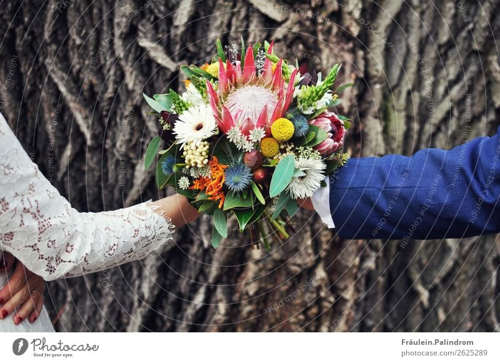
At what distance from the camera does the white flower at (195, 124) appear? Give it in millimetres.

around 1049 mm

In three-dimensional space, how far apart are the white shirt cuff at (323, 203) and the white flower at (195, 124)? Give it in millimetres.

around 237 mm

Estimate depth: the pink protea flower at (250, 94). Give it in millimetres.

around 1060 mm

Find the distance between the white shirt cuff and the camera. Give it in millimetres.

around 1141 mm

